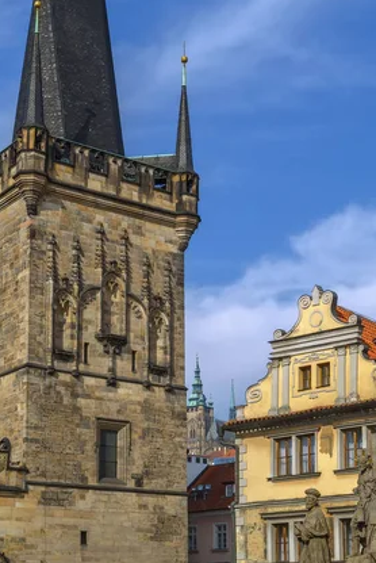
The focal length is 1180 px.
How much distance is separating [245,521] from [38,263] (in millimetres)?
8919

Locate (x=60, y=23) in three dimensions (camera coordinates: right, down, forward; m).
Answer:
(-3.99, -8.04, 36.65)

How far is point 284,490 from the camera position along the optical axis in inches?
1190

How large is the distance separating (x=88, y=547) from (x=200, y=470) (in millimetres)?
26641

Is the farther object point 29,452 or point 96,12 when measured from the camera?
point 96,12

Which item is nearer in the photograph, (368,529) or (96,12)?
(368,529)

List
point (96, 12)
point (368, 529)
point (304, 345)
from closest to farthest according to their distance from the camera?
point (368, 529), point (304, 345), point (96, 12)

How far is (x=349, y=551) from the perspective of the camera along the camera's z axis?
93.0 feet

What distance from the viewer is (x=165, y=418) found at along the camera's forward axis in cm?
3428

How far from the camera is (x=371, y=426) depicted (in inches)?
1123

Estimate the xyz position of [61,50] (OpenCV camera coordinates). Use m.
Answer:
(-3.90, -7.10, 36.17)

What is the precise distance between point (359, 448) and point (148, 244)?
9.97 metres

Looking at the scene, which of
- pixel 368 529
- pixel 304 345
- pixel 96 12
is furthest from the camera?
pixel 96 12

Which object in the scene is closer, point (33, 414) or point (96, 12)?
point (33, 414)

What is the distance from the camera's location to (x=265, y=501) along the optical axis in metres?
30.6

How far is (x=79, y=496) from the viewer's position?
104ft

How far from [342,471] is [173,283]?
9.30m

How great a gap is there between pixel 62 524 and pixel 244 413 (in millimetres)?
5605

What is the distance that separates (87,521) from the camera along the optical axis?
31695mm

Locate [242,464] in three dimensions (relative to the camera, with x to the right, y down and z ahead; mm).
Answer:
(1471, 4918, 31743)

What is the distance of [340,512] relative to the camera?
93.7 ft

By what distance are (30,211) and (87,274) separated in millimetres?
2460

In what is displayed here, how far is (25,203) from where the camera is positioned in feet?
107
